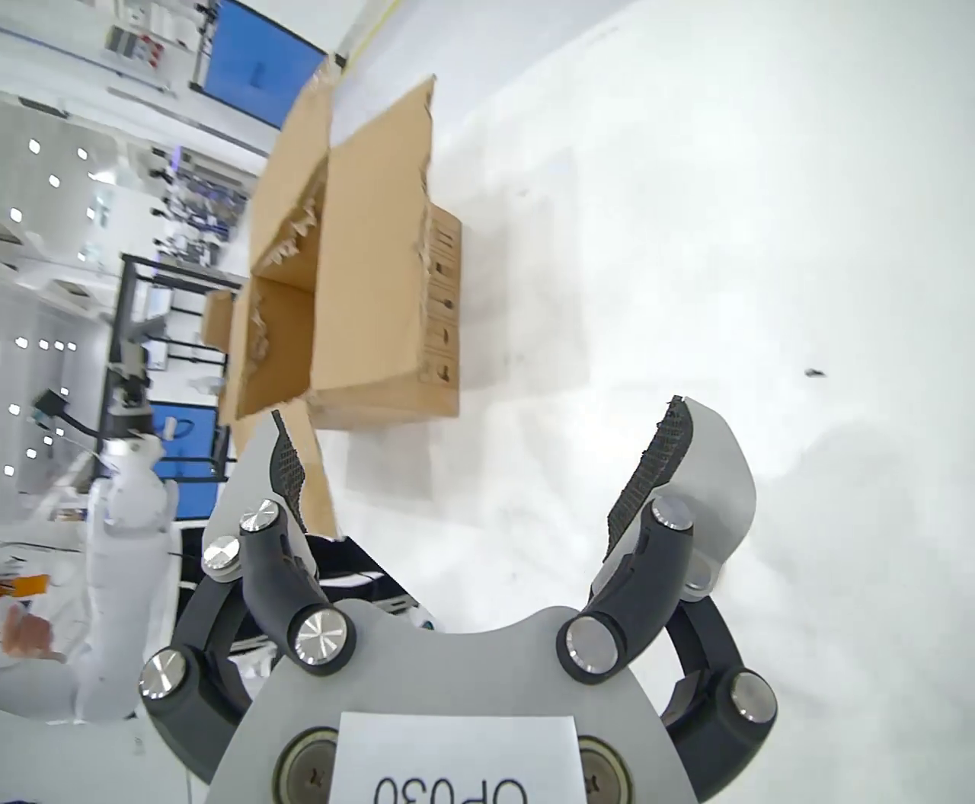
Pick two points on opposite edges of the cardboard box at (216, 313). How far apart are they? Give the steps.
True size ~ 21.3 cm
Edge pixels: (214, 347), (218, 290)
Size in pixels = sqrt((218 - 214)**2 + (347 - 290)**2) = 57 px
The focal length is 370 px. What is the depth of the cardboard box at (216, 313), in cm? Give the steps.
Depth = focal length * true size / size in pixels = 370 * 21.3 / 57 = 138.3 cm
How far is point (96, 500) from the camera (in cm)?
51.7
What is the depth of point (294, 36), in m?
2.923
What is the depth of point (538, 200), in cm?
35.0
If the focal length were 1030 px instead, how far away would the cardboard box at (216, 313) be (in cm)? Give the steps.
Depth = focal length * true size / size in pixels = 1030 * 21.3 / 57 = 384.9 cm
